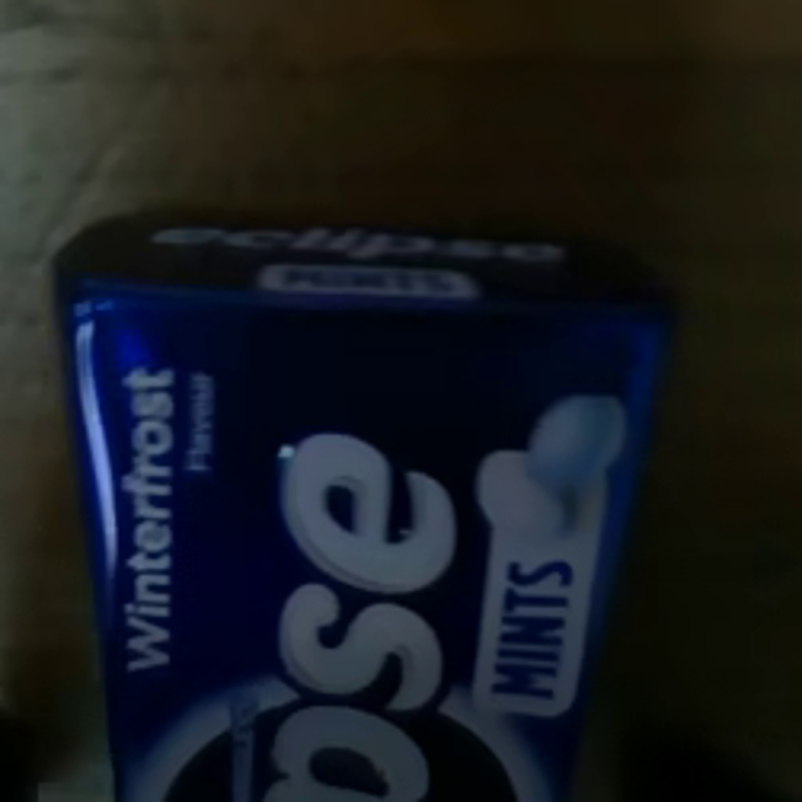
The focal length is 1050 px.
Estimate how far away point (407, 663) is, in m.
0.072
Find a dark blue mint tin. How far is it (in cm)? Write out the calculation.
Pixel: (362, 397)
Opposite edges: (97, 589), (608, 589)
Size in pixels = 608 - 97 = 511 px
Physical size ~ 3.5 cm
Depth = focal length * physical size / size in pixels = 1050 * 3.5 / 511 = 7.2 cm
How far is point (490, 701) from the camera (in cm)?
7.3
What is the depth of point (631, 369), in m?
0.066
